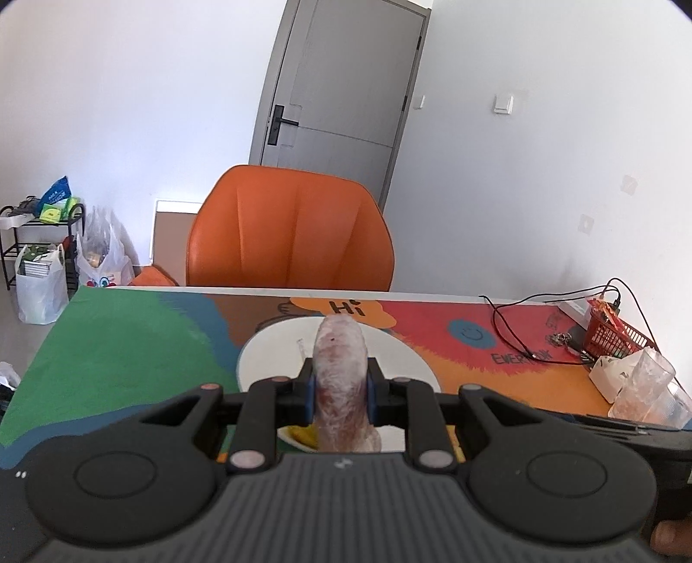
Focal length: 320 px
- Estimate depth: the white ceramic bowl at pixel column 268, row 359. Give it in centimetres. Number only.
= 31.7
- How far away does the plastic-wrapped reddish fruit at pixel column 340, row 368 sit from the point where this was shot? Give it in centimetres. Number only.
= 12.1
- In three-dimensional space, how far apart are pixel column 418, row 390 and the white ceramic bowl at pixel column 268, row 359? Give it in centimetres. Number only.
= 24.5
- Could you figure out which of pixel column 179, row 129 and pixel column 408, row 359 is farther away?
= pixel column 179, row 129
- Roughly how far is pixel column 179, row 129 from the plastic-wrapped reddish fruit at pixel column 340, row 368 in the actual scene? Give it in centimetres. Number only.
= 180.0
